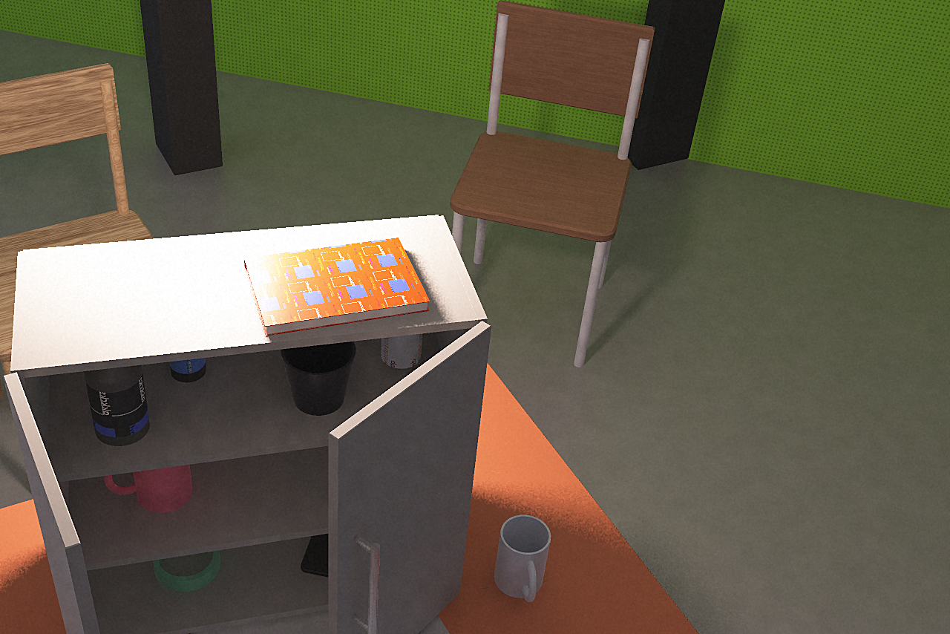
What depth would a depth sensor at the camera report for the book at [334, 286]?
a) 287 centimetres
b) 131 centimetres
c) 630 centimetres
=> b)
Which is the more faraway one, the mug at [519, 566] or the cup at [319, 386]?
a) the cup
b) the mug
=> b)
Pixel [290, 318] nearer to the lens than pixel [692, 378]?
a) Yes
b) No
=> a)
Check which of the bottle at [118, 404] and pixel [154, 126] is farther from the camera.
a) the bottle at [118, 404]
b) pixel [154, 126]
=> b)
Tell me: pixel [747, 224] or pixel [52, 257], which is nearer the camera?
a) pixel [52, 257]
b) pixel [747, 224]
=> a)
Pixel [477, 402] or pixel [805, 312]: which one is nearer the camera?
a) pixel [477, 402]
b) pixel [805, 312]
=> a)
